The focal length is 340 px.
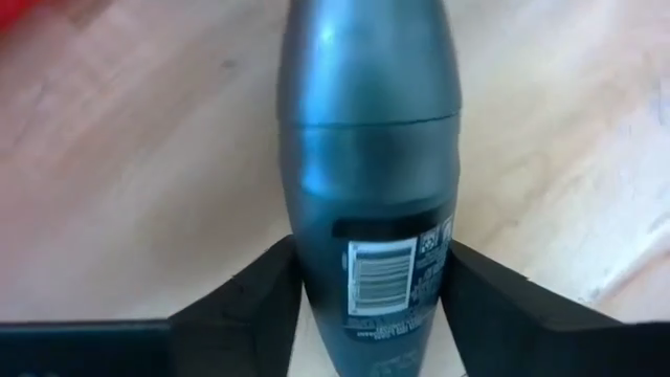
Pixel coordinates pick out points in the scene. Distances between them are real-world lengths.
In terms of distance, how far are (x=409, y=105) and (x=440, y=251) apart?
3.7 centimetres

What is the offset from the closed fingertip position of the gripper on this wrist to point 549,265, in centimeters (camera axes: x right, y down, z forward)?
(5.9, 0.5, 0.1)

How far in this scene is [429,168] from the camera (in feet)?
0.233

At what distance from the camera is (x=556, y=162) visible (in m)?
0.107

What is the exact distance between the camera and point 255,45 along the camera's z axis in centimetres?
9.0

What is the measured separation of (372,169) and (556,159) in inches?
2.92

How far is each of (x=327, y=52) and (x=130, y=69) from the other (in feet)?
0.184

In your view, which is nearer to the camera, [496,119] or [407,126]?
[407,126]

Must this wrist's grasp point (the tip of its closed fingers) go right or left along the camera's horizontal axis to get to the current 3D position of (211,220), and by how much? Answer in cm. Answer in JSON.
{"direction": "left", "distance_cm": 4.5}

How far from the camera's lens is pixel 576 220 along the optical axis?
0.110 meters

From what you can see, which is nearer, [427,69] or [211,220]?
[427,69]

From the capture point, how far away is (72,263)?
89 millimetres

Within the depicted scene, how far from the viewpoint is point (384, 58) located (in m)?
0.062

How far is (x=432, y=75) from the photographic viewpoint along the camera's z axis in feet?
0.220

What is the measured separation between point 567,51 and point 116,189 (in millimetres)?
137

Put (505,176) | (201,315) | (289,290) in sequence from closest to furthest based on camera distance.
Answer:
(201,315)
(289,290)
(505,176)

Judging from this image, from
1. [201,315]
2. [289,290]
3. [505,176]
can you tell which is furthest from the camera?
[505,176]

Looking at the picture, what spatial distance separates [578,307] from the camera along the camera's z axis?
63mm

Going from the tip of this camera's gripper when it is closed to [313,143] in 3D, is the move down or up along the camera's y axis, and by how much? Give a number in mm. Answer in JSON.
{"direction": "up", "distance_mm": 29}

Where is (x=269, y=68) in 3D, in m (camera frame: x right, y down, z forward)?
(-0.018, -0.033, 0.091)

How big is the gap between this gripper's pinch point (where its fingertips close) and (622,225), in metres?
0.087

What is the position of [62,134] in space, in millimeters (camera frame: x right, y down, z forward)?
(-70, -15, 85)

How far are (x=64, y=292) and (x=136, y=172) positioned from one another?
0.038 m

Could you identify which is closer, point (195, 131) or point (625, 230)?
point (195, 131)

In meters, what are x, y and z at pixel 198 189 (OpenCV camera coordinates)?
(-0.038, -0.001, 0.092)

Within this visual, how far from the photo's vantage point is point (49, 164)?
3.37 inches

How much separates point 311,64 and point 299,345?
0.260 feet
